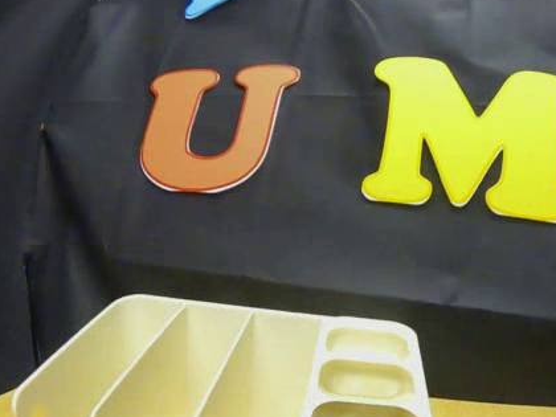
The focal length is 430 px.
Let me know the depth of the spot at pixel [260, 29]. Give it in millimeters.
about 787 millimeters
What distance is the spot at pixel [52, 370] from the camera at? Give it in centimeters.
about 32.5 centimeters
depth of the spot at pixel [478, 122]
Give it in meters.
about 0.622 meters
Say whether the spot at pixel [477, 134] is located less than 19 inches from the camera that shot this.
no
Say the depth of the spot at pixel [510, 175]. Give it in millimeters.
about 592 millimeters
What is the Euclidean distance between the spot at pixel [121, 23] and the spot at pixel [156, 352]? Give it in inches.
about 34.6 inches
